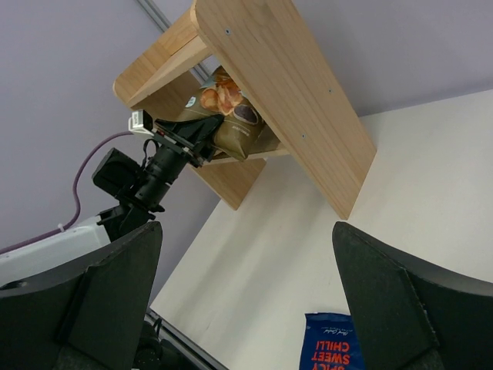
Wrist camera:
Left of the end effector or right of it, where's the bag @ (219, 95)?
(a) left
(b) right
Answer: (a) left
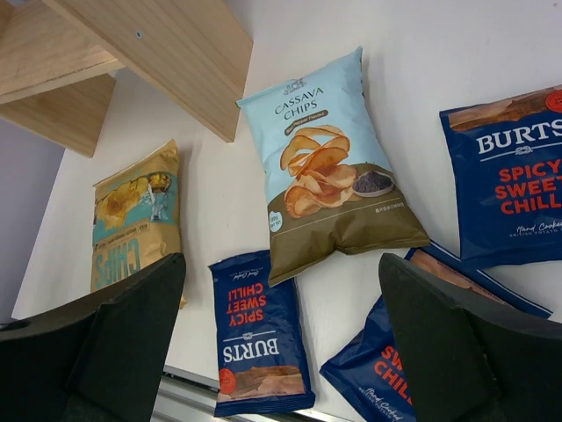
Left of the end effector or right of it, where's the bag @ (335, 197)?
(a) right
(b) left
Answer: (a) right
